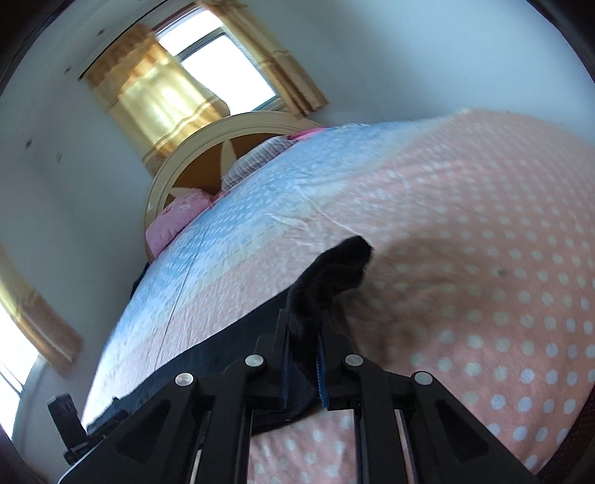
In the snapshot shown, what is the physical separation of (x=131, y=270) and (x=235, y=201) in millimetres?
1772

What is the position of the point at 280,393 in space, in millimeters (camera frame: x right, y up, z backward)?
(-7, -45, -66)

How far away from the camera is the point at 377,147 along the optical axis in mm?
487

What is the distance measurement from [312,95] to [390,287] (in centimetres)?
186.6

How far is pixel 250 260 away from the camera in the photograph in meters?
0.427

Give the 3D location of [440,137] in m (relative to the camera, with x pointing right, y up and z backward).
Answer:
(0.254, 0.214, -0.314)

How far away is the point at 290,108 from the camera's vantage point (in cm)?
155.6

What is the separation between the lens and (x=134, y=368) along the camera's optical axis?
1.331 feet

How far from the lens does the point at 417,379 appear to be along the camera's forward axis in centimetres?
6.5

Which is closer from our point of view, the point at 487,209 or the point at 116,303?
the point at 487,209

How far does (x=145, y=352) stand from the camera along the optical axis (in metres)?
0.435

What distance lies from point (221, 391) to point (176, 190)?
6.605 ft

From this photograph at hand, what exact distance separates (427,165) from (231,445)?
35.9 cm

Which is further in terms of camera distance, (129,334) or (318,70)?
(318,70)

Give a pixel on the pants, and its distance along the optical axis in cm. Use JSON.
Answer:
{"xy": [335, 272], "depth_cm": 15.0}

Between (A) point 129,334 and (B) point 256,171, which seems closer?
(A) point 129,334

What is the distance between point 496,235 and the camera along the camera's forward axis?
0.141 meters

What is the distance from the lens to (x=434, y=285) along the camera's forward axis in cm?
15.6
